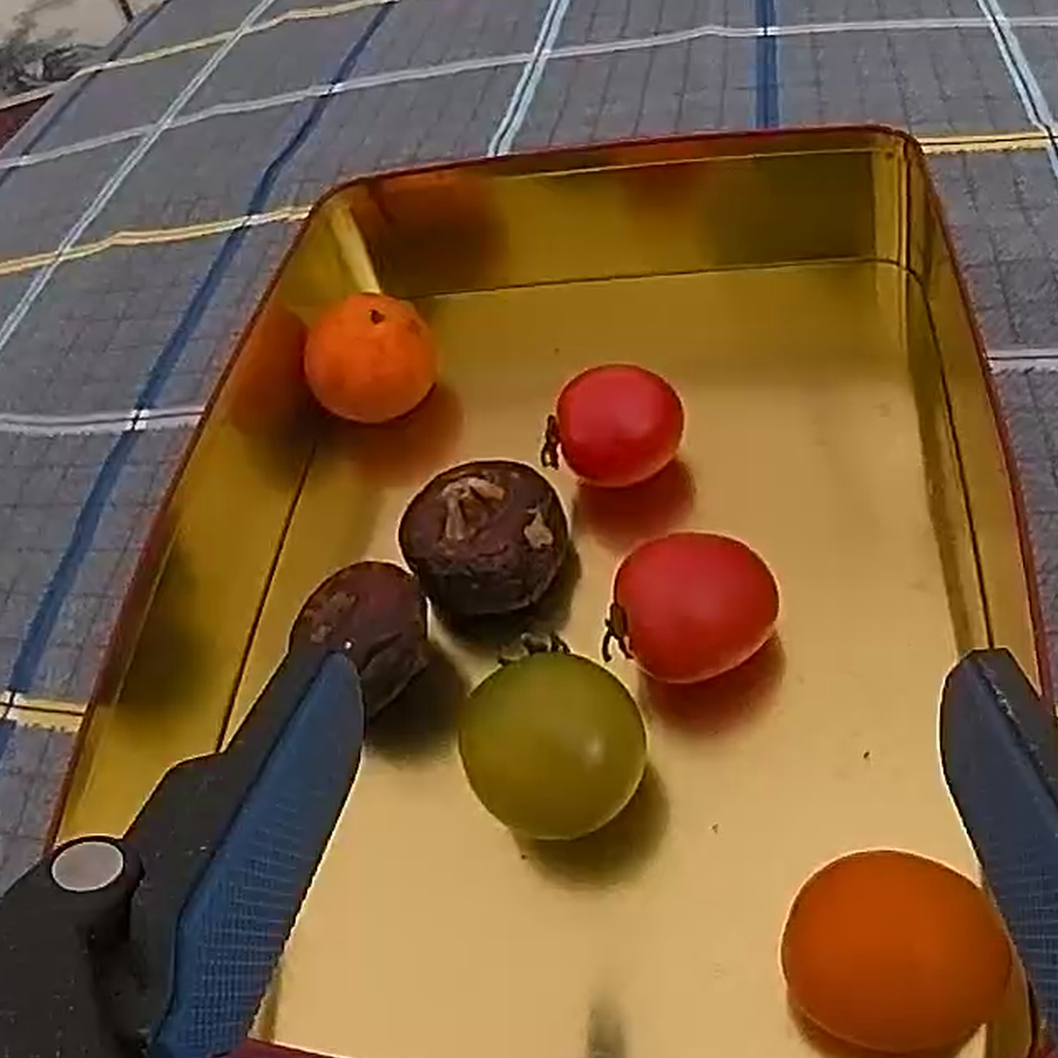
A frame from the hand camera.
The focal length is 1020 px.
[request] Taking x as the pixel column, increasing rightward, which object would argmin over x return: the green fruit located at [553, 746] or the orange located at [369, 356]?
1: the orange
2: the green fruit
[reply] 1
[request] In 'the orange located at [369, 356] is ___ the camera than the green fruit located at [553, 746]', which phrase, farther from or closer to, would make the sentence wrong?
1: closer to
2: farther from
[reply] 1
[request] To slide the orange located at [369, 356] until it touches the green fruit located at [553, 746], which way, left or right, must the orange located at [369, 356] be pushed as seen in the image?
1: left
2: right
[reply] 2
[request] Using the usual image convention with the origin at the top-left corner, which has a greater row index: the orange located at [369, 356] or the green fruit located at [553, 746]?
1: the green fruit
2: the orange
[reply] 1
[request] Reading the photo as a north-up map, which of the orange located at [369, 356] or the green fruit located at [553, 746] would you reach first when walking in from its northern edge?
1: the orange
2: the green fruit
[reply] 1
